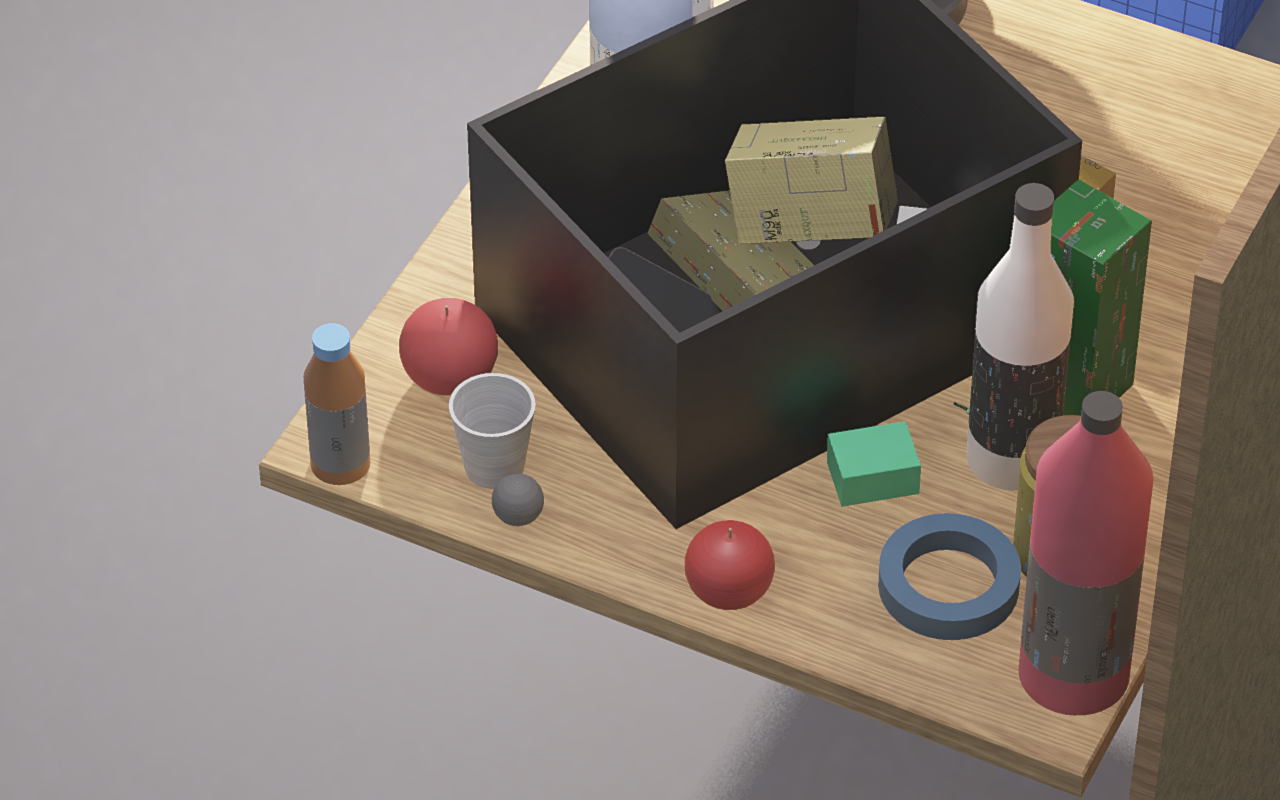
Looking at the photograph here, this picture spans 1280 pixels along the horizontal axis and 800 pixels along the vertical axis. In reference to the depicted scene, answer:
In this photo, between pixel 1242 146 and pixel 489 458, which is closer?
pixel 489 458

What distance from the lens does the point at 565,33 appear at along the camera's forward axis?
200.89 inches

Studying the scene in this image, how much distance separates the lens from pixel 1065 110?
13.202 feet

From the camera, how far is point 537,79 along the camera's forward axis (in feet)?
16.574

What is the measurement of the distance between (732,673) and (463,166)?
0.768 m

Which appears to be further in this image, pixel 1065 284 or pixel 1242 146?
pixel 1242 146

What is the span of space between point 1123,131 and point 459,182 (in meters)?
1.124

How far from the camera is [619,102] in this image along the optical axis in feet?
12.415

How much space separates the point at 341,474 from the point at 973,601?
53.0 centimetres

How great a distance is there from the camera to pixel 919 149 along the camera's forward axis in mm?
3911

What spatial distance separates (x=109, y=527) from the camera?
460.6cm

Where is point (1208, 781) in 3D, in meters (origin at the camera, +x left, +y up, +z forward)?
(-0.461, -0.309, 3.682)

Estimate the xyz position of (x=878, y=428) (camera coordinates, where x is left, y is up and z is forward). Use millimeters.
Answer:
(-195, -23, 3718)

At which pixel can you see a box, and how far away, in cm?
[811,180], 378.0 cm

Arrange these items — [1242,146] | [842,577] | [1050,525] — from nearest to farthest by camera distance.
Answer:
[1050,525] → [842,577] → [1242,146]

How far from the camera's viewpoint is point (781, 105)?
391.8 cm

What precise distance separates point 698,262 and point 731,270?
0.137 feet

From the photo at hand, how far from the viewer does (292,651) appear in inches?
176.96
